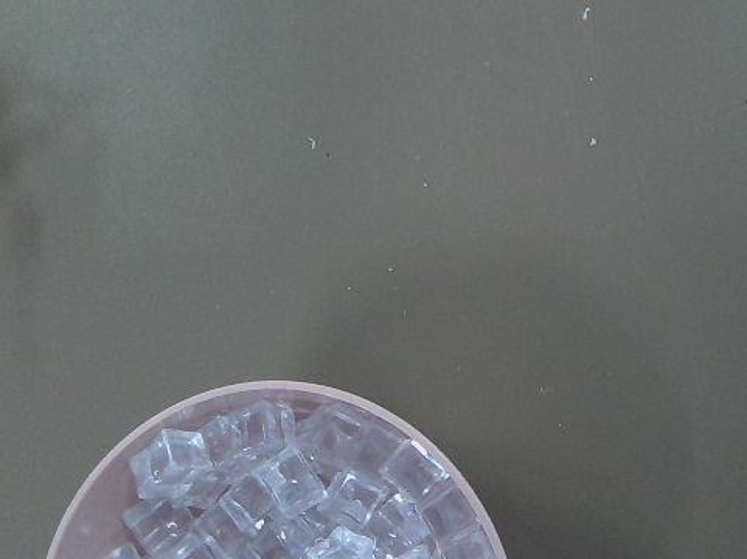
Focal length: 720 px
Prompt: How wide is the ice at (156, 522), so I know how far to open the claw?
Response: I'd say 23 millimetres.

